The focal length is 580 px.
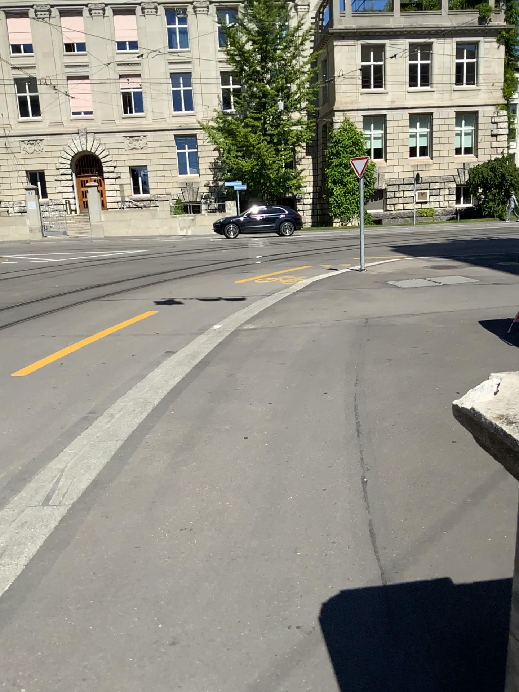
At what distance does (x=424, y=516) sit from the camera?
258 cm

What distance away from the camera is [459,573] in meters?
2.18

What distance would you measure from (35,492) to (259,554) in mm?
1395

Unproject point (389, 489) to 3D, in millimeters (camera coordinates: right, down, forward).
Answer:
(635, 717, 2842)

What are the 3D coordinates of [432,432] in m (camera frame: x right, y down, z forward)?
(1.04, 0.54, 3.48)

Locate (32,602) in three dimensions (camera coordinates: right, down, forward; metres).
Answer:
(-0.87, 0.99, 2.19)

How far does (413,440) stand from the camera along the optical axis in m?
3.39

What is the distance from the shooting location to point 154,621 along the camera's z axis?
6.62 ft

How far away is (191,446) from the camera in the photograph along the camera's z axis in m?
3.54

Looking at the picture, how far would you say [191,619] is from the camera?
6.61 ft

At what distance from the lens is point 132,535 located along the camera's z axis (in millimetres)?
2604

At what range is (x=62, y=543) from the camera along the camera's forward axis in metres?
2.60

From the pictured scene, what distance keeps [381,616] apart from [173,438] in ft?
6.56

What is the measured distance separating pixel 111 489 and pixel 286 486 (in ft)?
3.10

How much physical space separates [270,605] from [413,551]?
0.65 m

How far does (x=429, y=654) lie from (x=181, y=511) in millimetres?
1345

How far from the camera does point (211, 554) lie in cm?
239
